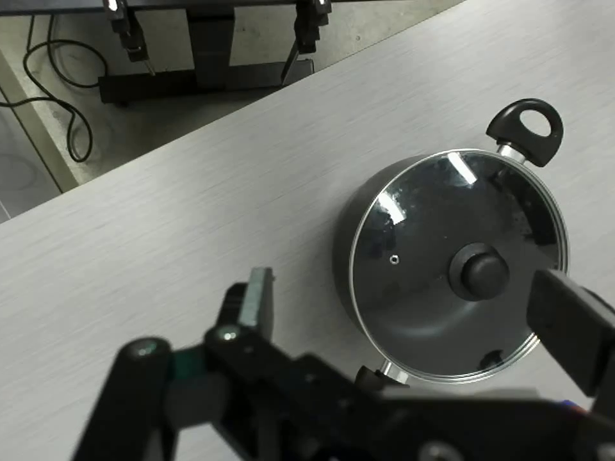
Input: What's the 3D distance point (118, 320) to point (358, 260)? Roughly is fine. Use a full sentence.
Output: From point (118, 320) to point (358, 260) it is 0.30 meters.
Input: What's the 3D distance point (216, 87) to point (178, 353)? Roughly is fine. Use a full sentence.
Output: From point (216, 87) to point (178, 353) it is 1.26 meters.
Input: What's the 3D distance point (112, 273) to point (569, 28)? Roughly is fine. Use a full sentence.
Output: From point (112, 273) to point (569, 28) it is 0.66 meters.
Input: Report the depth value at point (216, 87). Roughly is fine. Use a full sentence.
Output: The camera's distance to point (216, 87) comes out to 1.28 meters.
